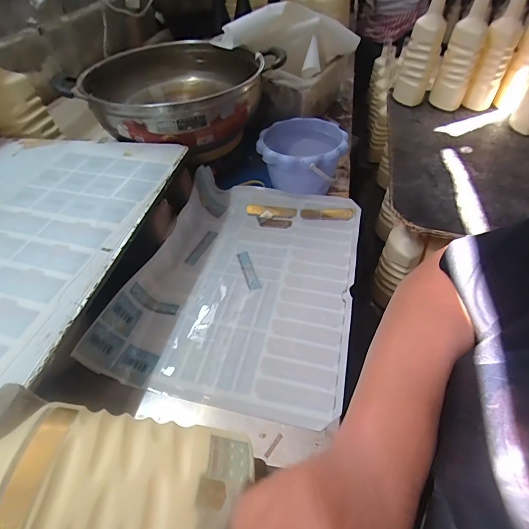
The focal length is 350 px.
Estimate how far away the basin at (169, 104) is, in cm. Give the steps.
Edge pixels: (51, 82), (258, 102)
Actual size ≈ 40.4 cm
Size in pixels = √((258 - 51)² + (102 - 82)²) = 208 px
Depth = focal length × actual size / size in pixels = 350 × 40.4 / 208 = 68.0 cm
